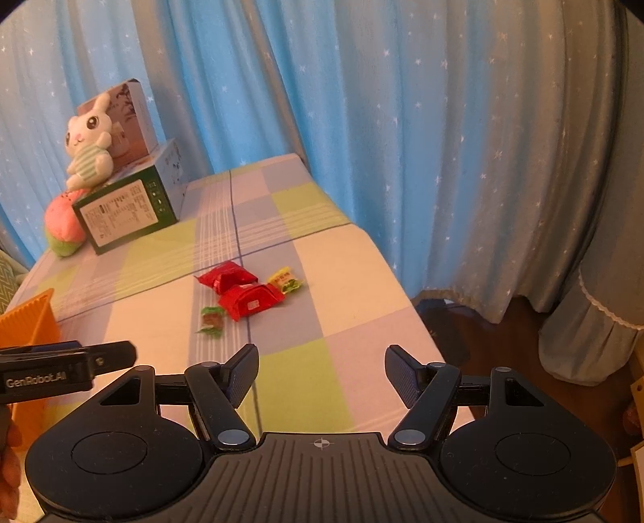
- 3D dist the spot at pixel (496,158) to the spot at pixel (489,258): 38.6 centimetres
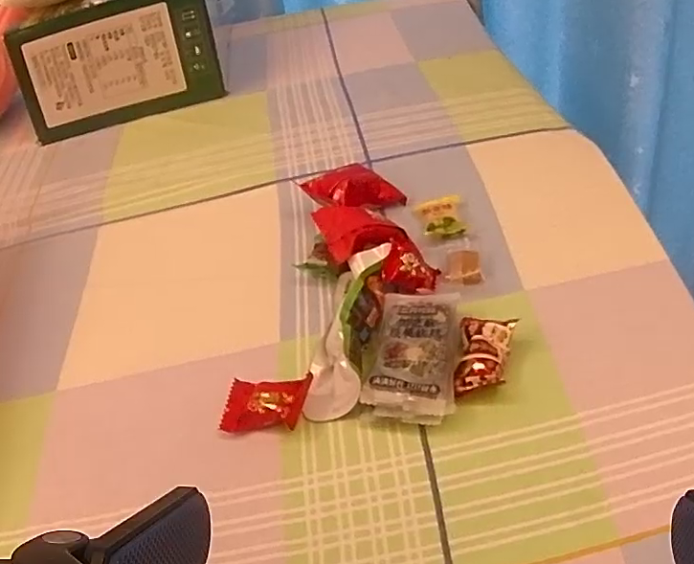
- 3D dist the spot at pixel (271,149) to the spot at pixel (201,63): 14.9 centimetres
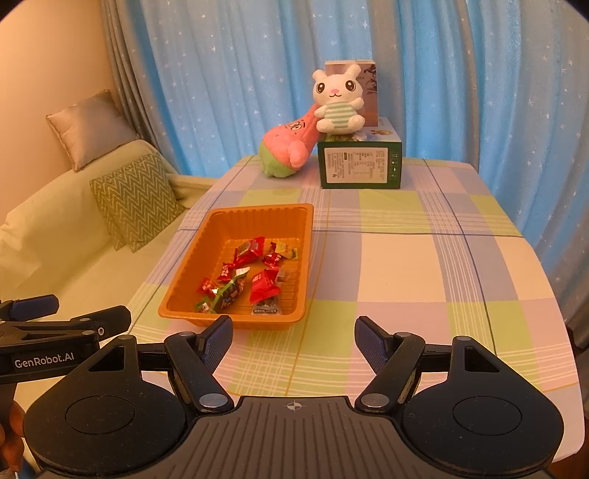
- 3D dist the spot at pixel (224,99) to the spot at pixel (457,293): 117.7 centimetres
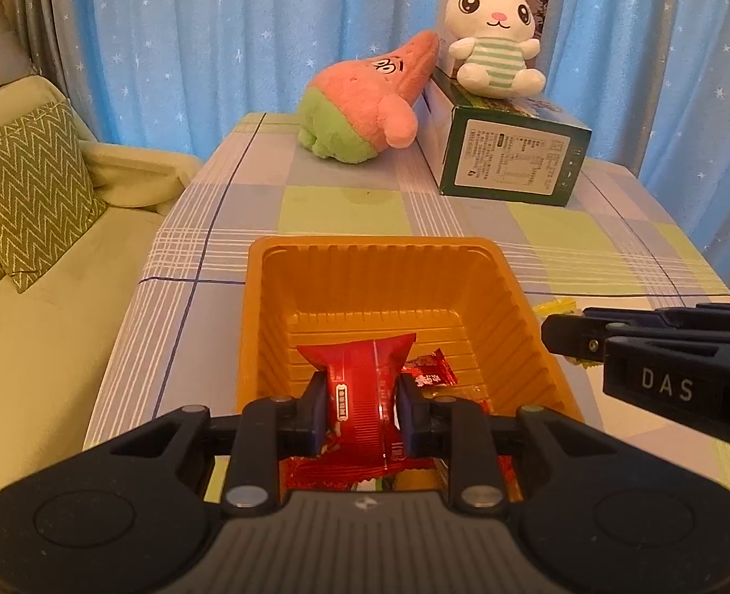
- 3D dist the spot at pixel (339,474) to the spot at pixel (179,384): 21.0 centimetres
